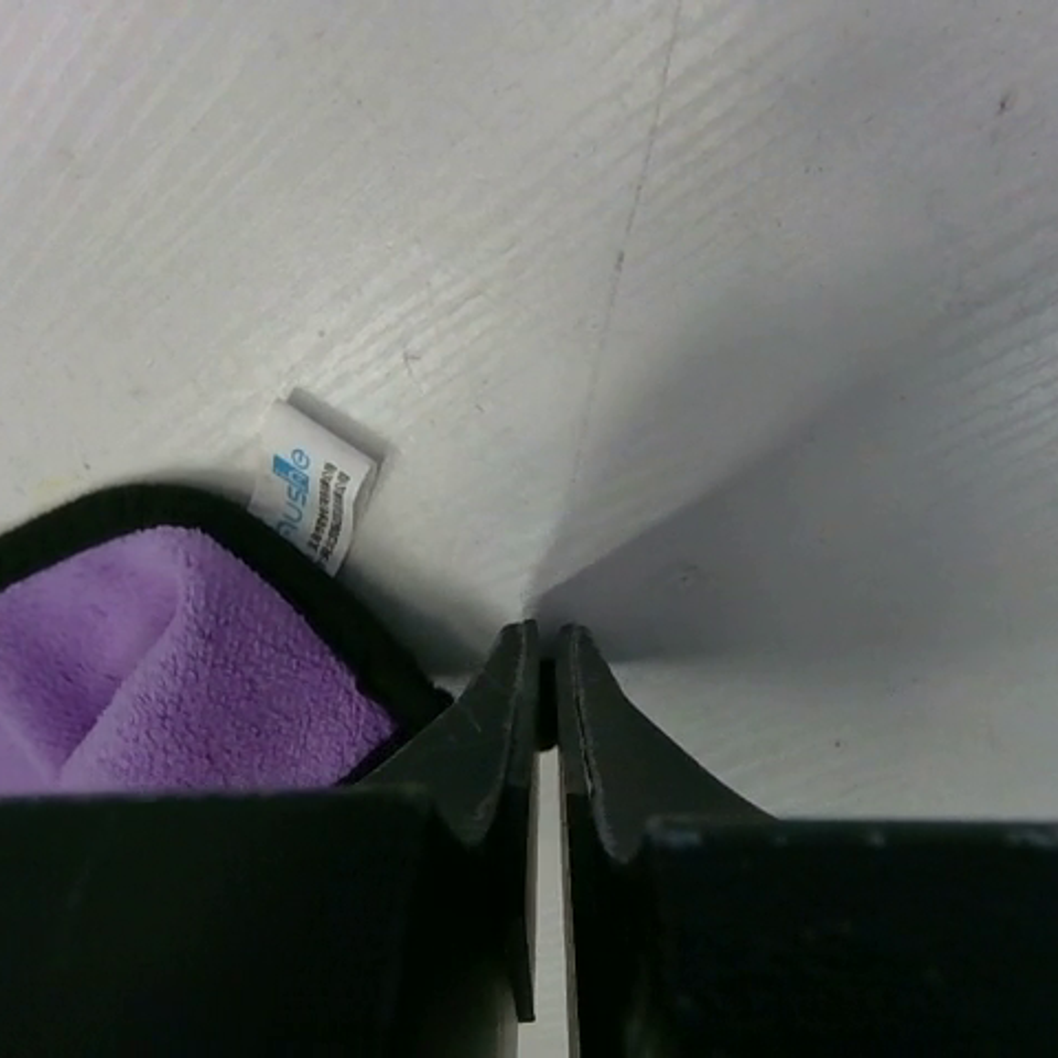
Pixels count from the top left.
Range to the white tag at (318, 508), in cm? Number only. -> 15.2
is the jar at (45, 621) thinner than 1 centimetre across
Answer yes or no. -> No jar visible.
